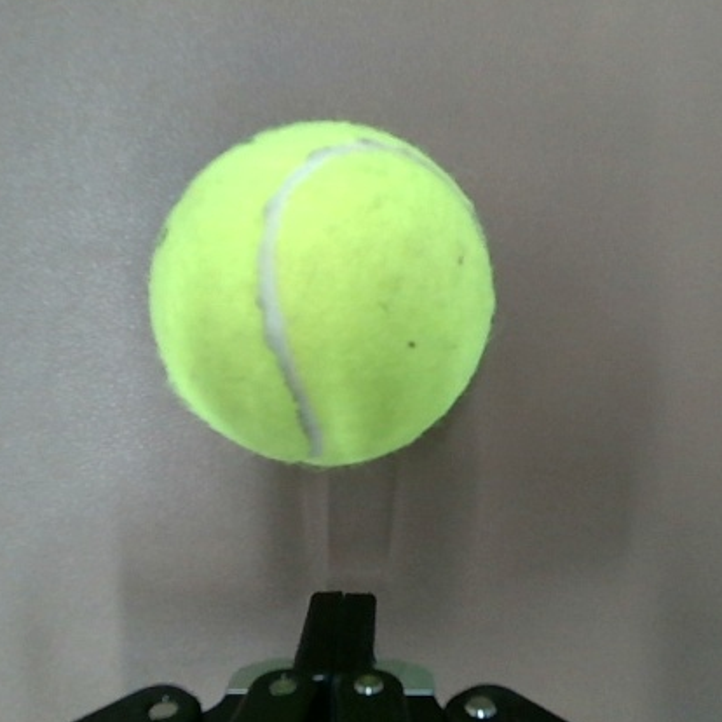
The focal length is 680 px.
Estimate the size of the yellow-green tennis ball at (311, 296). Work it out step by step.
Real size ≈ 6.4 cm
Edges: (155, 336), (486, 253)
Apparent size = sqrt((486 - 155)^2 + (336 - 253)^2) = 341 px
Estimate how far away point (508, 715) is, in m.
0.107
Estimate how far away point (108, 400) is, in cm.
15.4
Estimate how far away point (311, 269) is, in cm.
11.1
